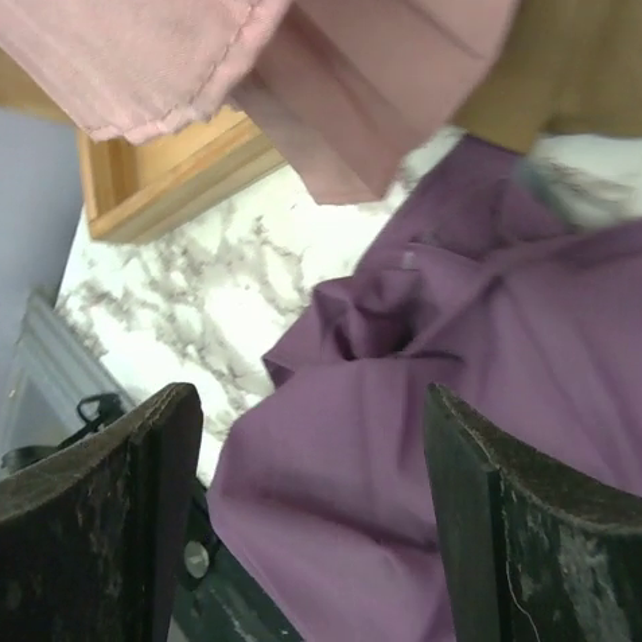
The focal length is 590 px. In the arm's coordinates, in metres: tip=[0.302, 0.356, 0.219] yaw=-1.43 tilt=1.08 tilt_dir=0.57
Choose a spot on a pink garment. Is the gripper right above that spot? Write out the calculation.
Pink garment: at (372, 63)
Where the gripper would land: (519, 377)
Gap right in the image ≈ 0.000 m
Gap up in the image ≈ 0.100 m
Image right, in the arm's axes = (cos(yaw), sin(yaw)) = (cos(-1.43), sin(-1.43)) = (0.140, -0.990)
Image up, in the arm's axes = (-sin(yaw), cos(yaw)) = (0.990, 0.140)
Move = gap right × image right + gap up × image up = 0.000 × (0.140, -0.990) + 0.100 × (0.990, 0.140) = (0.099, 0.014) m
Goal = tip + move = (0.302, 0.356) + (0.099, 0.014) = (0.401, 0.370) m
Length of the move = √(0.099² + 0.014²) = 0.100 m
Lined up (within 0.02 m)? 0.100 ≥ 0.02, so no
